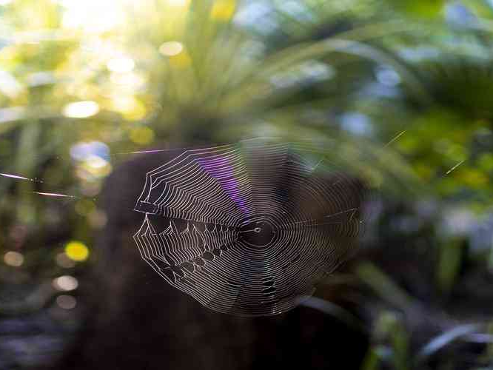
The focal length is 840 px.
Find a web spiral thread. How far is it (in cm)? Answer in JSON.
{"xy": [249, 225], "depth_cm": 87.0}
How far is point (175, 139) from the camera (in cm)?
105.8
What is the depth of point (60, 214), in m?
1.17
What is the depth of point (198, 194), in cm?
84.0
